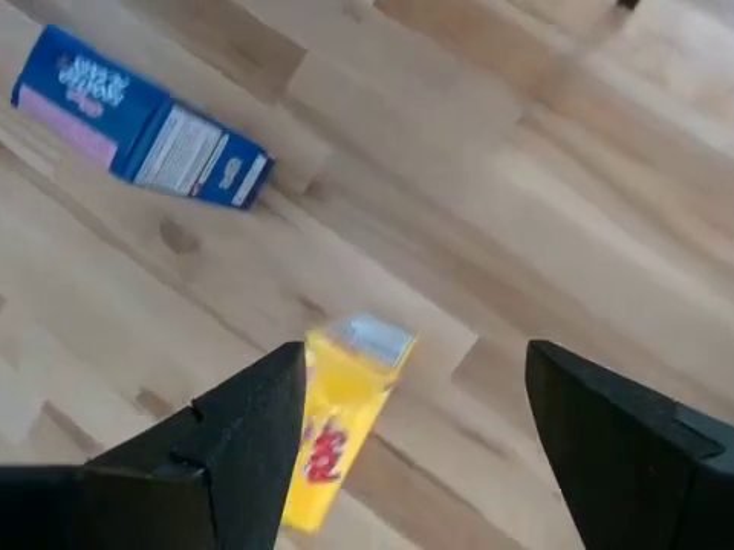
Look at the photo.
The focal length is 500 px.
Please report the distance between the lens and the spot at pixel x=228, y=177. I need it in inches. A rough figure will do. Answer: 11 inches.
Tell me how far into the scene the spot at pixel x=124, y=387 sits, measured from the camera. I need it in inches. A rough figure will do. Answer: 14 inches.
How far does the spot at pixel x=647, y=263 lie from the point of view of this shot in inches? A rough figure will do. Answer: 11 inches.
